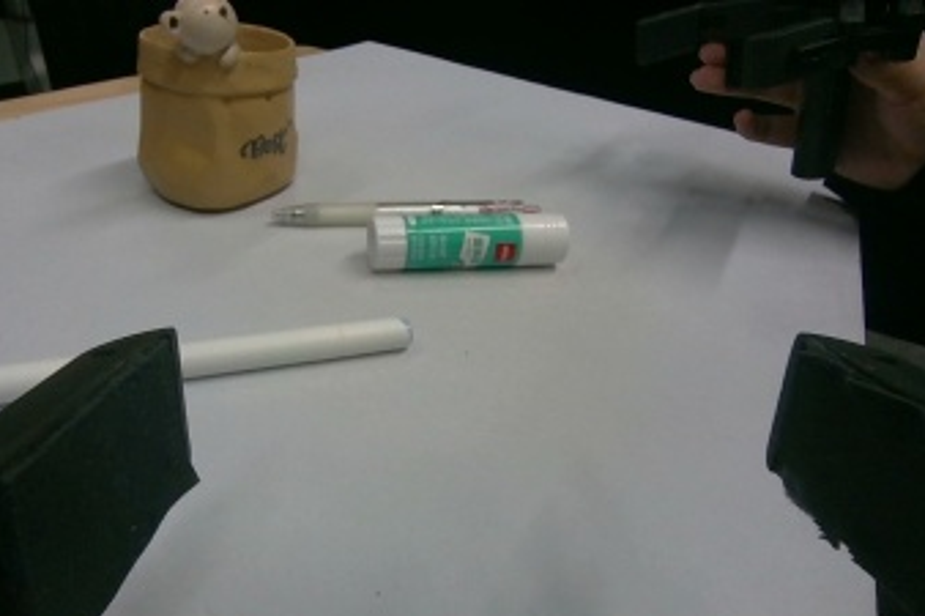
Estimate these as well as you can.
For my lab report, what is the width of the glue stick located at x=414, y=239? Edge to edge, the glue stick located at x=414, y=239 spans 24 mm.
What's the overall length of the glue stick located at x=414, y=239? The estimate for the length of the glue stick located at x=414, y=239 is 98 mm.
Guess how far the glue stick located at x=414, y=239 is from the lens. In camera coordinates, the glue stick located at x=414, y=239 has a depth of 272 mm.
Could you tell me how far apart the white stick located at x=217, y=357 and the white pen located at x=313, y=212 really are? Straight-line distance, the white stick located at x=217, y=357 to the white pen located at x=313, y=212: 124 mm.
